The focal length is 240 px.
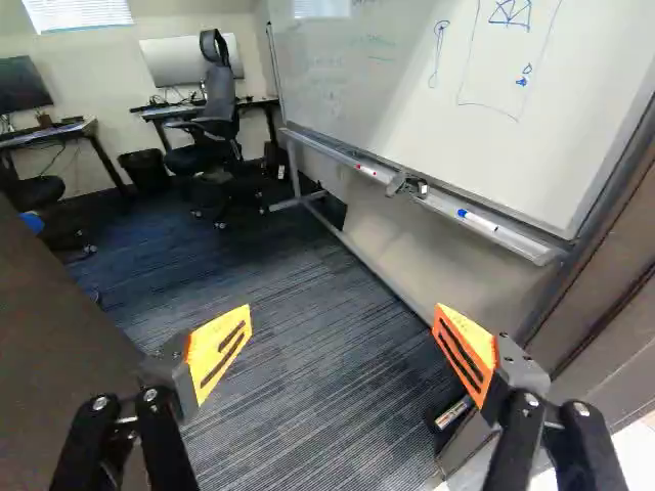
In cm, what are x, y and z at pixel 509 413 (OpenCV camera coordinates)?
(7.2, 6.6, 10.0)

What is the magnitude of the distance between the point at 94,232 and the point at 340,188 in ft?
6.824

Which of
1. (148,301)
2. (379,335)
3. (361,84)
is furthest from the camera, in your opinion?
(148,301)

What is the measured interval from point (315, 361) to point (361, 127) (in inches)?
40.68

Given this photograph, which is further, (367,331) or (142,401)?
(367,331)

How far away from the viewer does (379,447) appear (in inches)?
32.73

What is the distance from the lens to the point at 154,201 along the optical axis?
7.997 feet

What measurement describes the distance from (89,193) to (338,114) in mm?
2908

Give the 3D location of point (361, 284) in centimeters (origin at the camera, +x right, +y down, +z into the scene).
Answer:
(14.8, 17.5, 143.7)

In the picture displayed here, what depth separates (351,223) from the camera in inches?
66.32

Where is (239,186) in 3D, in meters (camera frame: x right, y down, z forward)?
(-0.998, -0.707, 2.518)

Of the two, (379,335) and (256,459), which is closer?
(256,459)

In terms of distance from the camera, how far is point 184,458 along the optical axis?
8.3 cm

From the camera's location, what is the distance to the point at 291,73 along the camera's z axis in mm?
1424

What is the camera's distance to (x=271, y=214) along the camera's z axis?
7.012 feet

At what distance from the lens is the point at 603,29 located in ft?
1.210

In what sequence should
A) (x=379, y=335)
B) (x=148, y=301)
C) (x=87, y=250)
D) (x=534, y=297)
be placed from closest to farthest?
(x=534, y=297)
(x=379, y=335)
(x=148, y=301)
(x=87, y=250)

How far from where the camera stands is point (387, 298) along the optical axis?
1348mm

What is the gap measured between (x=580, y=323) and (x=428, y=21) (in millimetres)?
781

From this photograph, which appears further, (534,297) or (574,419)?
(534,297)

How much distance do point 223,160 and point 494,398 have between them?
207.1cm

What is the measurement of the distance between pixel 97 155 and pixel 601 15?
347.5 centimetres

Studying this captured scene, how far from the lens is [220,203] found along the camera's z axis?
2335mm
